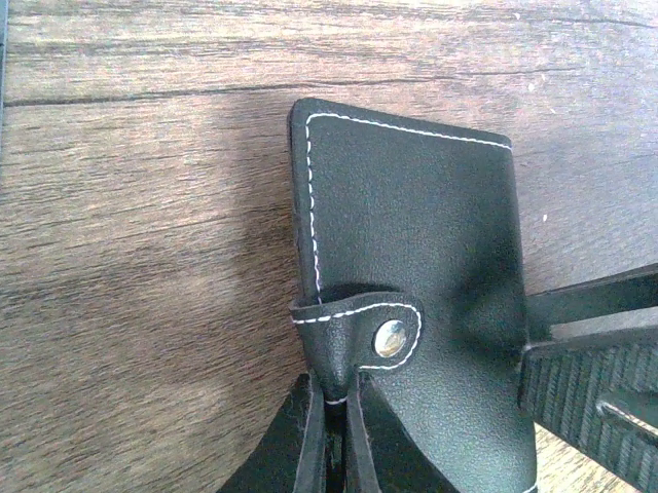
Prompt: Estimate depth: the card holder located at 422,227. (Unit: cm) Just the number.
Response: 10.2

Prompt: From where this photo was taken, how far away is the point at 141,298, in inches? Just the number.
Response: 3.6

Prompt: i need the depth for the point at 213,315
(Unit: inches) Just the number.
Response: 3.8

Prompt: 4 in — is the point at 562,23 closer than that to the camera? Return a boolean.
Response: False

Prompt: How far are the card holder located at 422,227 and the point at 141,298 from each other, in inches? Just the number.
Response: 2.7

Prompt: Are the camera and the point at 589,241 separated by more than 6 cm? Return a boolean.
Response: True

